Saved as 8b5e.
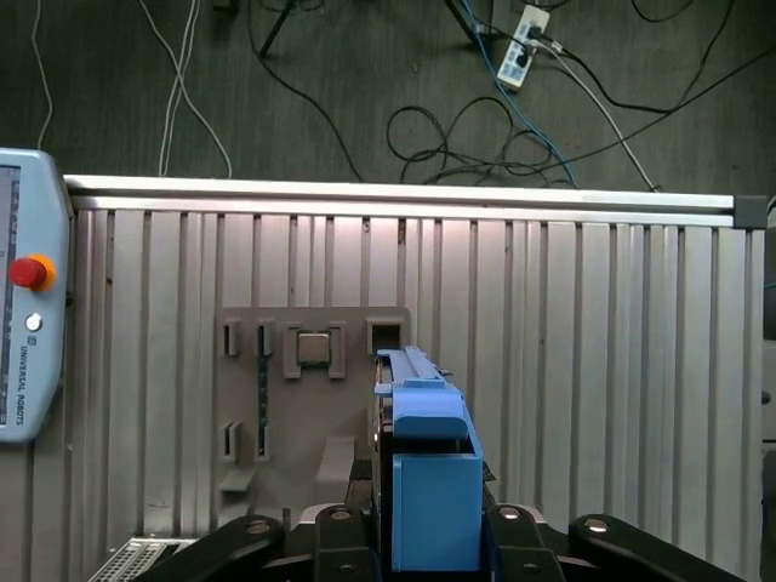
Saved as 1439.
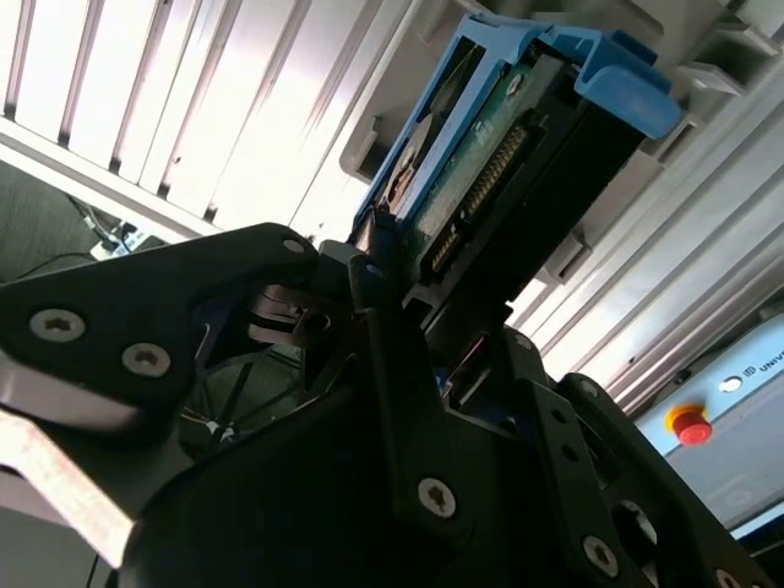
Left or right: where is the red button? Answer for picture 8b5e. left
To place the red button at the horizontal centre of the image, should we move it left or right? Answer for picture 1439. left
